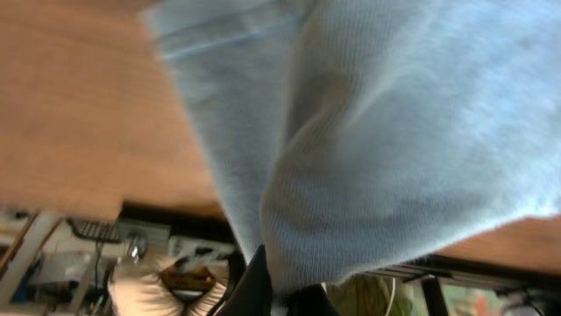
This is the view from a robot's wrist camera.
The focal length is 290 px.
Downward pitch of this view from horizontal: 38°
